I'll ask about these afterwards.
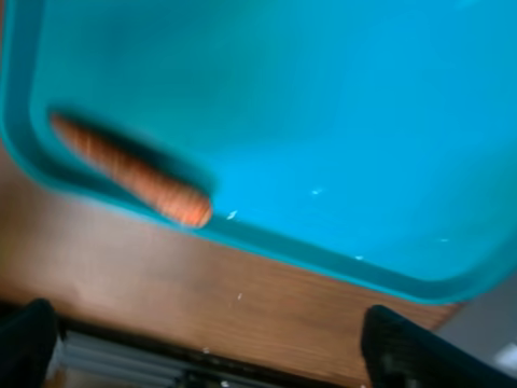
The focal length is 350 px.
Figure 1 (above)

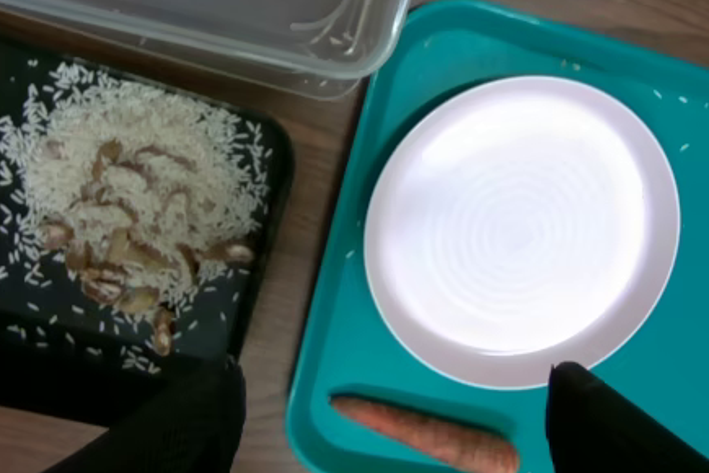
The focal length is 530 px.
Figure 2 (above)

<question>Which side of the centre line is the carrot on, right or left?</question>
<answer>Right</answer>
